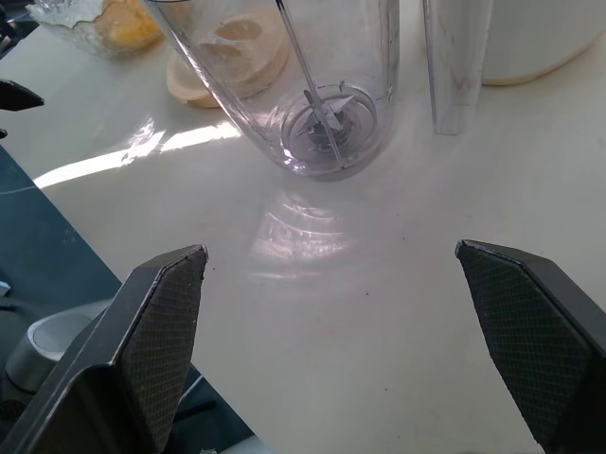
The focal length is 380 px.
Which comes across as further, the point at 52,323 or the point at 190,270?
the point at 52,323

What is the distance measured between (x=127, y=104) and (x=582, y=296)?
0.433 meters

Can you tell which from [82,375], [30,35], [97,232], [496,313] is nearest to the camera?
[82,375]

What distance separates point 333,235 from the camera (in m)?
0.250

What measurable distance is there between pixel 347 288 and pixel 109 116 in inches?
12.96

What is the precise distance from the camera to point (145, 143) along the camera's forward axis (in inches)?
14.15

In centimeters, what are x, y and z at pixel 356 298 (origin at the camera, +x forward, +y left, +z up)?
(22.6, -3.5, -4.4)

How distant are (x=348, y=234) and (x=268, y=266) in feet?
0.195

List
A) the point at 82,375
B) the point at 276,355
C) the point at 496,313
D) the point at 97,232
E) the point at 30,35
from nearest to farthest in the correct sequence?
the point at 82,375
the point at 496,313
the point at 276,355
the point at 97,232
the point at 30,35

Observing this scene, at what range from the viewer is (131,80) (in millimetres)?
415

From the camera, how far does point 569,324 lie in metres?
0.061

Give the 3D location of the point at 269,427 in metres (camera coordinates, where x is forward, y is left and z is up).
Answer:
(0.210, 0.017, -0.115)

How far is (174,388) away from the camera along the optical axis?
73mm

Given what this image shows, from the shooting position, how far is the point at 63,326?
39.4cm

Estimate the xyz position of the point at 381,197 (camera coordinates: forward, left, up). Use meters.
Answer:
(0.249, -0.055, 0.020)

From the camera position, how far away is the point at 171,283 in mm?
76

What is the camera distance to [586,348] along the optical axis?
58 mm

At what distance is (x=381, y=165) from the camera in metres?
0.258

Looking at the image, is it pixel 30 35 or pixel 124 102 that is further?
pixel 30 35

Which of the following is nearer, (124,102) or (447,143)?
(447,143)

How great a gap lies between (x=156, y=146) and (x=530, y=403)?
1.155 ft

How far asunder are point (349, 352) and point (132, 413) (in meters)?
0.168

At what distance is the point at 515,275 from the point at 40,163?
47.3cm
